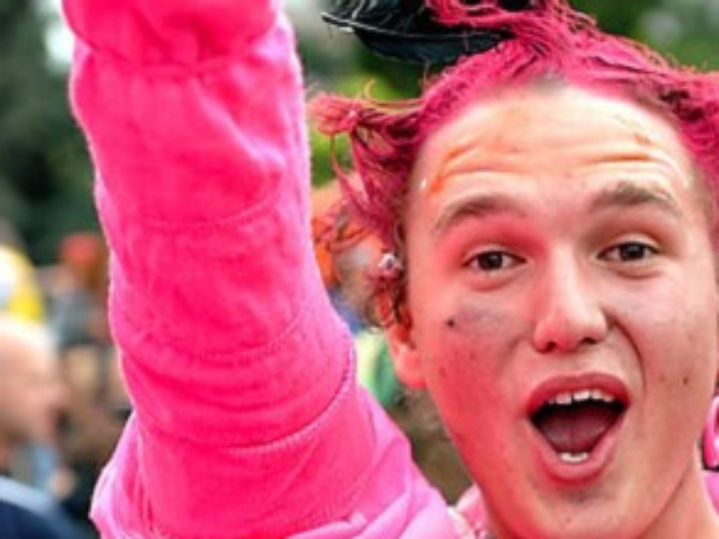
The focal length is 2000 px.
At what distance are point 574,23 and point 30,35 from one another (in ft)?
101

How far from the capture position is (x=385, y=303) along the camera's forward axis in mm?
2365

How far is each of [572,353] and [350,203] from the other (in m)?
0.41

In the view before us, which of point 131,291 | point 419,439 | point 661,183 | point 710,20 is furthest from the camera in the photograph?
point 710,20

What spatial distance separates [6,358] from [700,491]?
4.06 metres

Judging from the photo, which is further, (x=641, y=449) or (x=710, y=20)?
(x=710, y=20)

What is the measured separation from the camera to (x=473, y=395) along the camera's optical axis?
7.06ft

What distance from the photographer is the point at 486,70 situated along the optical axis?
2271 mm

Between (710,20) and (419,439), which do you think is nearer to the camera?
(419,439)

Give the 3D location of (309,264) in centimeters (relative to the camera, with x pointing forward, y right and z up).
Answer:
(189, -5, 0)

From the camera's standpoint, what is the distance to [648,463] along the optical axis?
7.06 feet

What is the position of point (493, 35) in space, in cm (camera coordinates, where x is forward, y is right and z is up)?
(227, 15, 27)

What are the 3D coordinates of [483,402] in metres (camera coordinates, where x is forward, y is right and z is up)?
(2.15, 0.13, -0.14)

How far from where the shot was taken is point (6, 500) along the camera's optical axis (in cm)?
499

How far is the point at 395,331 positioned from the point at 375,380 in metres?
1.43

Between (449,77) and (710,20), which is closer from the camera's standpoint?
(449,77)

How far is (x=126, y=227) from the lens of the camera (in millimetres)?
1808

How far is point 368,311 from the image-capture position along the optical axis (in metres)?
2.49

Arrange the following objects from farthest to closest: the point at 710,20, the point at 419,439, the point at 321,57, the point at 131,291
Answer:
the point at 710,20, the point at 321,57, the point at 419,439, the point at 131,291

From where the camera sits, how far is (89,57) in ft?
5.72

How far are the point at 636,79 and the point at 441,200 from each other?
270 mm

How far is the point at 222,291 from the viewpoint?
5.93 ft

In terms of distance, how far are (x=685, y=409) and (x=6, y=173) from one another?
1222 inches
